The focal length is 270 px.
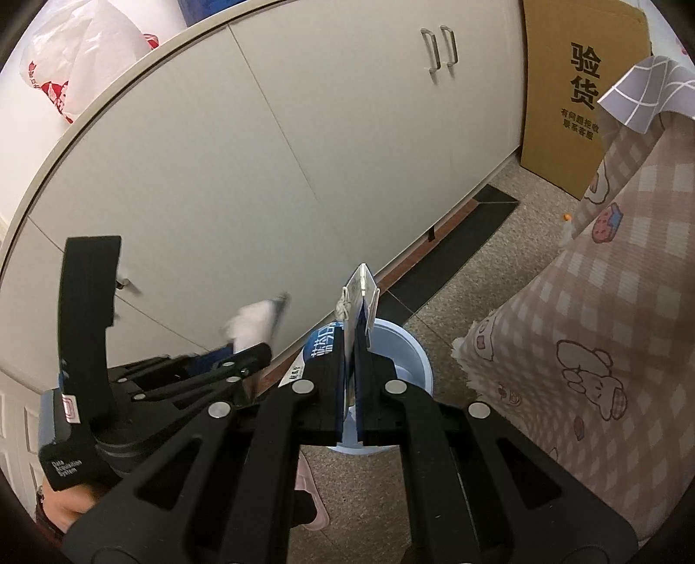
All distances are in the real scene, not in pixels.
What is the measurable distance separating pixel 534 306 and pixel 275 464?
0.180m

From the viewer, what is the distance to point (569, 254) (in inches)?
4.77

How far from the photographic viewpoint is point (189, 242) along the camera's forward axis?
0.359 meters

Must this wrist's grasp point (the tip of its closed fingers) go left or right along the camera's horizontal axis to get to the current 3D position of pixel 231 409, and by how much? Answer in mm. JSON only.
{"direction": "left", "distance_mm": 35}

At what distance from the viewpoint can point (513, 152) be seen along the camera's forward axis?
0.932 meters

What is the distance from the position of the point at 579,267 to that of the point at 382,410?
0.417 feet

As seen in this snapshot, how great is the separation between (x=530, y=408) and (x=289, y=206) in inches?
18.64

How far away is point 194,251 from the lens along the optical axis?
374 mm

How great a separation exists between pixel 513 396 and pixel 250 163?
0.489 metres

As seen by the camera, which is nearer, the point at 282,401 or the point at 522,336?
the point at 282,401

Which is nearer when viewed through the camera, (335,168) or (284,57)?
(284,57)

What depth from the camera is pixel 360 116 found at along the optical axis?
0.414 meters

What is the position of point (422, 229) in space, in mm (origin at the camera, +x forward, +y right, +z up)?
(757, 214, 111)

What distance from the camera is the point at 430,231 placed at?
80.6 centimetres

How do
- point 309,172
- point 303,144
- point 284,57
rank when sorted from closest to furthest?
1. point 284,57
2. point 303,144
3. point 309,172

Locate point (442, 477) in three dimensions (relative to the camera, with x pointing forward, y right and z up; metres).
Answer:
(0.042, 0.020, -0.045)

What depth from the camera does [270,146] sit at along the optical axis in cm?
35.6

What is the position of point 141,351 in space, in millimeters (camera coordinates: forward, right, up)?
(391, -410, -166)

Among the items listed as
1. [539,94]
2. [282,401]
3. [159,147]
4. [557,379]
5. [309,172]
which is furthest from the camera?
[539,94]

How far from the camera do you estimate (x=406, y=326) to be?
71.2cm

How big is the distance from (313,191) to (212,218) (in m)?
0.181

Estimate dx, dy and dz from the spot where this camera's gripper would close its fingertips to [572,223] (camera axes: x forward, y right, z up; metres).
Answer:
(0.109, 0.272, 0.091)

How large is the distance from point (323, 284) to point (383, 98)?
16.69 inches

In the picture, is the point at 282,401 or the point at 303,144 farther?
the point at 303,144

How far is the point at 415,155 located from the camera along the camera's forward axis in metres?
0.553

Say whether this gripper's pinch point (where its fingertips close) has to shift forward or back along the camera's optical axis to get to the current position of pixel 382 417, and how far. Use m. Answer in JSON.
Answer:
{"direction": "back", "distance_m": 0.062}

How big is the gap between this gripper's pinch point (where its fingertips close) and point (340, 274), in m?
0.516
